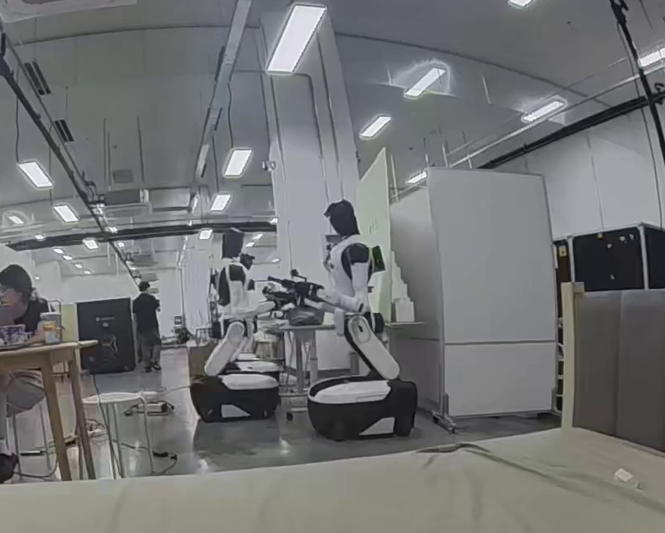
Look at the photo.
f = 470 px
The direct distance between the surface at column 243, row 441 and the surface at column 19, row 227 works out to 731 cm.
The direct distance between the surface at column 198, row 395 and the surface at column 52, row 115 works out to 653 cm.
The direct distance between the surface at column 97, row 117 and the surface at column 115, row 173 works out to 120 cm.
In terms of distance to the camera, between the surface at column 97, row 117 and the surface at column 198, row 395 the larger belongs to the surface at column 97, row 117.
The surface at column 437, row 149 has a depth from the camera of 965 cm.
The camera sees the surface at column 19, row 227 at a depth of 748 cm.
